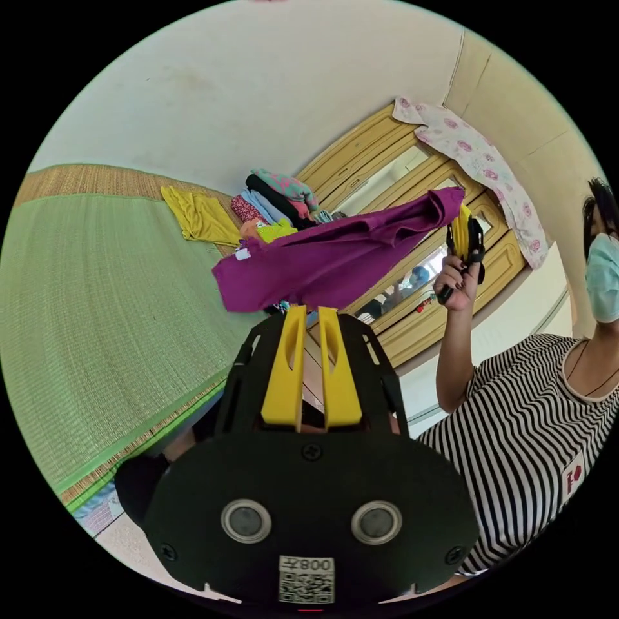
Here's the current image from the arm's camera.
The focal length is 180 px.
### How far is it from the spot at column 207, row 255 over to the spot at column 338, row 184? Report lengths in cm.
about 118.1 centimetres

### From where this photo was taken, how far away is the spot at column 243, row 325? Report lengths in cm.
about 53.4 centimetres

### Find the distance between the spot at column 338, row 184 and the camera. Report lengths in cm.
about 120.8 centimetres

